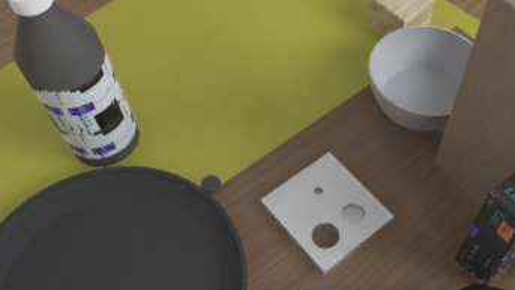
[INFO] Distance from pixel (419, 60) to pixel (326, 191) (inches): 7.5
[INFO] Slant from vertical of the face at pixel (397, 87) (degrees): 90
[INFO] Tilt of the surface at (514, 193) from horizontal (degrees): 0
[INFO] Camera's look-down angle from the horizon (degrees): 55
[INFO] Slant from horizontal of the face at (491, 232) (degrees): 90
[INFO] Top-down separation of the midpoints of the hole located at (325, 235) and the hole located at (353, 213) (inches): 1.3
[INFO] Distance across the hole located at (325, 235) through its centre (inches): 1.0
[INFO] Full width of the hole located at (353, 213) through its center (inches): 0.8
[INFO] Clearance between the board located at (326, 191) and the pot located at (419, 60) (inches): 2.7
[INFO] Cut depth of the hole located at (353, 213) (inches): 0.2
